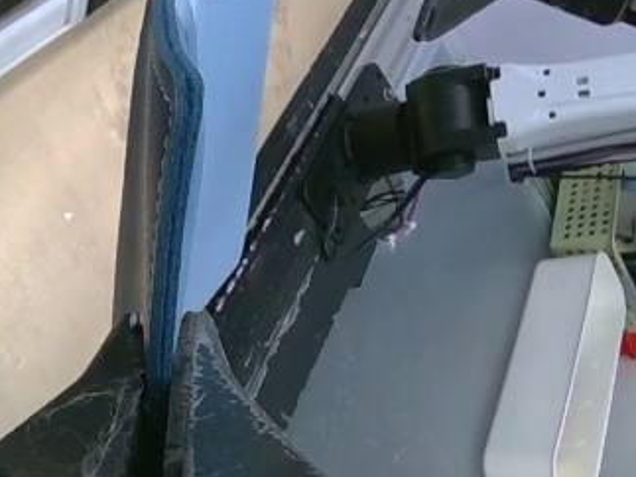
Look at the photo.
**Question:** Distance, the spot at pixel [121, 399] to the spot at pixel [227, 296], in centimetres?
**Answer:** 48.6

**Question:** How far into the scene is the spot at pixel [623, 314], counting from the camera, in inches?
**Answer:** 40.0

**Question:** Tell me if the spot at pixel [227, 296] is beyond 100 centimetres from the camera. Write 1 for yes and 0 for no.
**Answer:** 0

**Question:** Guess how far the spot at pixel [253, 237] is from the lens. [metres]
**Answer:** 0.613

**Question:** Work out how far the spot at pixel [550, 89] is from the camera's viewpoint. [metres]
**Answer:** 0.615

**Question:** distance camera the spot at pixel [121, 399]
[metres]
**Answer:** 0.096

